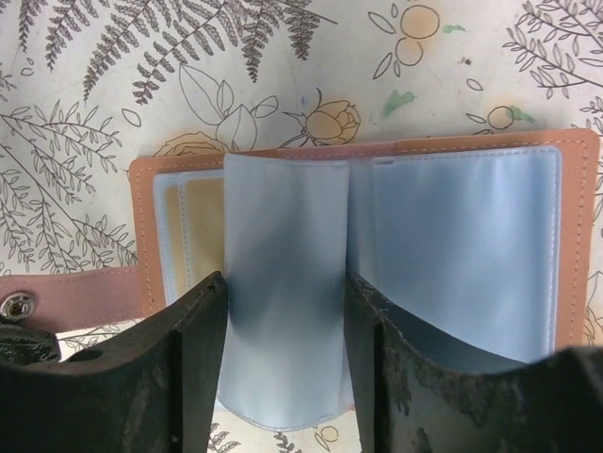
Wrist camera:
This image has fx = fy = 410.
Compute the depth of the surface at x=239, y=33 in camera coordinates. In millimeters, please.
It's roughly 146 millimeters from the lens.
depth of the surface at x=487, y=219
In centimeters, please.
13.6 centimeters or so.
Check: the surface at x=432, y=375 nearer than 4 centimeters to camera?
No
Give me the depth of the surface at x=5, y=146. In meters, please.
0.161 meters, roughly.
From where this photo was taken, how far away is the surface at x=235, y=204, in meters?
Approximately 0.136 meters.
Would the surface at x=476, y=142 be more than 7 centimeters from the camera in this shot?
Yes
